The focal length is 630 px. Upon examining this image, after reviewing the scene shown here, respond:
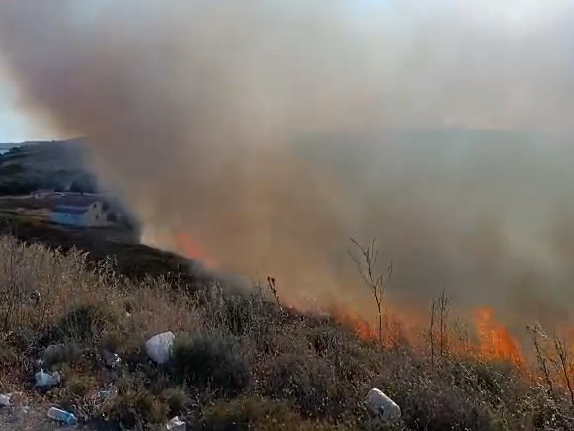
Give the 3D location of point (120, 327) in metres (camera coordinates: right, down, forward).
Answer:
(-1.60, 1.07, 5.99)

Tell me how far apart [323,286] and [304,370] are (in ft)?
72.5

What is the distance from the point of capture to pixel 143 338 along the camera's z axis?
5.66 m

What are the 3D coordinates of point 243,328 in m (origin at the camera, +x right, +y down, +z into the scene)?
(-0.43, 1.11, 6.20)

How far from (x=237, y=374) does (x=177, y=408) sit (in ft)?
2.02

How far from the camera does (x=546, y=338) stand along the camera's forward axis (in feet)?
18.7

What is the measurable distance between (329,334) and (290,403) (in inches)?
69.5

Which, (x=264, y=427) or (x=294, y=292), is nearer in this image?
(x=264, y=427)

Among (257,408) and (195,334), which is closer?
(257,408)

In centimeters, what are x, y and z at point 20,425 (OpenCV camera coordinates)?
(-186, 146, 433)

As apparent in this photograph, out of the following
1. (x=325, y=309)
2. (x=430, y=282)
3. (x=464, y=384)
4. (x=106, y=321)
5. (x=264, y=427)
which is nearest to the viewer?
(x=264, y=427)

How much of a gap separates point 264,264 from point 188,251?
400 cm

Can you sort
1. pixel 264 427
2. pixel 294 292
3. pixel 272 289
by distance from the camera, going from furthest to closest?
pixel 294 292
pixel 272 289
pixel 264 427

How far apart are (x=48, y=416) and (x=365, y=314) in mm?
11398

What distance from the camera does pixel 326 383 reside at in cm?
474

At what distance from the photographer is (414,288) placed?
28.7 metres

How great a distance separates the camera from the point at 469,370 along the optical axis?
17.4ft

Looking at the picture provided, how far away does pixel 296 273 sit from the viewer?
2928 cm

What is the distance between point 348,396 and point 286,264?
25421 mm

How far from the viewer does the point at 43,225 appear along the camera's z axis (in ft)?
102

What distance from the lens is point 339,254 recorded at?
98.5 feet

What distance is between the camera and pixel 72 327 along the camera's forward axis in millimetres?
5898

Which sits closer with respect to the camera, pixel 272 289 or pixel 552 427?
pixel 552 427
